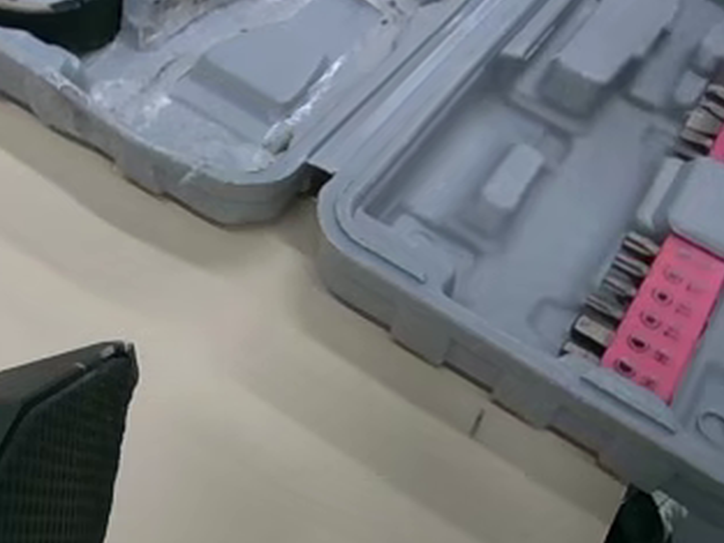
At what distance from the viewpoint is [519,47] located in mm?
248

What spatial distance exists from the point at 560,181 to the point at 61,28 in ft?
0.43

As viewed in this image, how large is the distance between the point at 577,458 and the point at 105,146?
0.13 metres

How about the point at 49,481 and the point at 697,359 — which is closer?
the point at 49,481

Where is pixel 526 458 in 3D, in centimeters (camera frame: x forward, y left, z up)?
(18.6, -3.4, -3.9)

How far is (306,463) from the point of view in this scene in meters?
0.18

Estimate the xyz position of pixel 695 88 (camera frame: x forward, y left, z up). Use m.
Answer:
(0.258, -0.095, 0.052)

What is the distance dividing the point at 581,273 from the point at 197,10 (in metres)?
0.13

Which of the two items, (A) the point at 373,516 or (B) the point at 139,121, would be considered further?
(B) the point at 139,121

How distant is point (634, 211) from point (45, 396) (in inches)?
6.99

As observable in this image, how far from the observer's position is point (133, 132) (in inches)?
7.84

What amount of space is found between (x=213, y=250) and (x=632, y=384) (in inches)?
3.81

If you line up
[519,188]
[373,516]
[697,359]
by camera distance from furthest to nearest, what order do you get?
[519,188] → [697,359] → [373,516]

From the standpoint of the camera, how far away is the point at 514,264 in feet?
0.69

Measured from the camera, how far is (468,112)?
235 millimetres

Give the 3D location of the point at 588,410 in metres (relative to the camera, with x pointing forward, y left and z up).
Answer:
(0.176, -0.044, -0.027)

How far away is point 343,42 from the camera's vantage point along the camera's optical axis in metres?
0.25

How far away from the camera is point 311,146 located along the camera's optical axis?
0.21 meters

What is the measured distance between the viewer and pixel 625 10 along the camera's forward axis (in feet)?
0.87

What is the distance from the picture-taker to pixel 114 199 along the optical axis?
213mm

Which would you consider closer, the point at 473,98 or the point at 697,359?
the point at 697,359

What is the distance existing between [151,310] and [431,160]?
77 millimetres

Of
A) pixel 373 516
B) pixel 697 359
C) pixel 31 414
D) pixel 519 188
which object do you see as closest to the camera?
pixel 31 414
